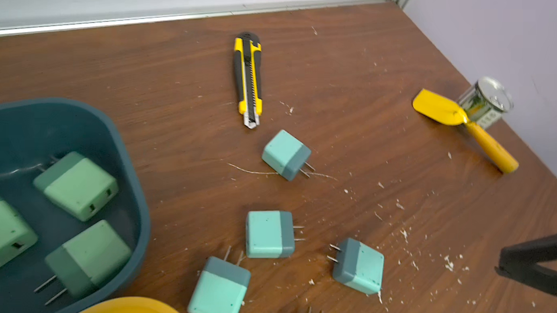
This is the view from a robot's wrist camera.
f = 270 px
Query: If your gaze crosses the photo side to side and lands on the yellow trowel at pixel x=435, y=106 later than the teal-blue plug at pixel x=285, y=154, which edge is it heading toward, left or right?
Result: Right.
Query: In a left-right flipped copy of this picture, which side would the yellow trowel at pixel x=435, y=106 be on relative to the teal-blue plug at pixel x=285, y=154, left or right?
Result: Left.
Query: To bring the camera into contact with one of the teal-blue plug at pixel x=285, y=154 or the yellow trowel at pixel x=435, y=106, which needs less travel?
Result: The teal-blue plug.
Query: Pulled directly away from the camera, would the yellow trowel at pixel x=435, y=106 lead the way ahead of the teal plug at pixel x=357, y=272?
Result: Yes.
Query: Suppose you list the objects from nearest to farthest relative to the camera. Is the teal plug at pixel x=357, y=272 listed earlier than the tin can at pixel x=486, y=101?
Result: Yes.
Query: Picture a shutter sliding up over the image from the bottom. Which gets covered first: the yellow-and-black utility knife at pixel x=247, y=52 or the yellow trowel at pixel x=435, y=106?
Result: The yellow trowel.
